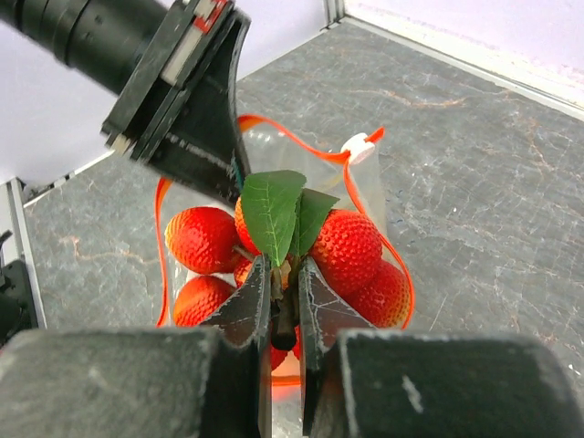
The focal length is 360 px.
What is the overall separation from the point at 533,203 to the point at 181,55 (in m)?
0.408

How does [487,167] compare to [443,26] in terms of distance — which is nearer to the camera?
[487,167]

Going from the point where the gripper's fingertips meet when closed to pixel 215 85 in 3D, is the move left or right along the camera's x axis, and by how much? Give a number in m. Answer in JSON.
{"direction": "left", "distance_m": 0.040}

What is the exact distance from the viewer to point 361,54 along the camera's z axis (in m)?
0.650

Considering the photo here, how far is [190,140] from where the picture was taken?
209 millimetres

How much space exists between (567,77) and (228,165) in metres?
0.527

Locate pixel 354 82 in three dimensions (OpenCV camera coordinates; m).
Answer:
(0.107, -0.234, 0.604)

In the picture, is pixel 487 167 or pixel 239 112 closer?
pixel 487 167

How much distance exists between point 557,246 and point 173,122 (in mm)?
392

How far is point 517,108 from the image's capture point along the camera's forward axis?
49.5 cm

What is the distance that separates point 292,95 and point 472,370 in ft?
2.062

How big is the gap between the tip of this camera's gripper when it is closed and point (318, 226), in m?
0.019

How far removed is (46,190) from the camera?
2.036 ft

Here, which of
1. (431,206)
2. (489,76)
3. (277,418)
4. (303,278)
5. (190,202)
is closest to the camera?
(303,278)

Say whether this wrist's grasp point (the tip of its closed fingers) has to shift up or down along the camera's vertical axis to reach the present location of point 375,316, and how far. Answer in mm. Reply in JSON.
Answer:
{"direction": "down", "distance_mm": 25}

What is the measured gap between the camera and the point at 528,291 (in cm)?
34.8

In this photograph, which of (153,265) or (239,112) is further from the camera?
(239,112)

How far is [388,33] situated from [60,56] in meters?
0.641

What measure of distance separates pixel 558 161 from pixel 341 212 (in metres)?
0.411

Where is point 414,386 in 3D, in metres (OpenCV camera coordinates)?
(0.011, 0.014, 0.030)

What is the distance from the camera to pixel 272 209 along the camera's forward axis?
148 mm

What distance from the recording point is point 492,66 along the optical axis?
0.553 m

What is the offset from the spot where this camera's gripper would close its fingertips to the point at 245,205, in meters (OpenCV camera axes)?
(-0.018, -0.023, 0.007)

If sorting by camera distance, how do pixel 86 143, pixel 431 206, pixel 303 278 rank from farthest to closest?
pixel 86 143
pixel 431 206
pixel 303 278

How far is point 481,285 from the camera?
36.1 centimetres

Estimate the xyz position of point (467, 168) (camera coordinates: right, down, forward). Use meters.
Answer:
(0.224, -0.066, 0.450)

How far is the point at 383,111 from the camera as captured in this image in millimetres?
545
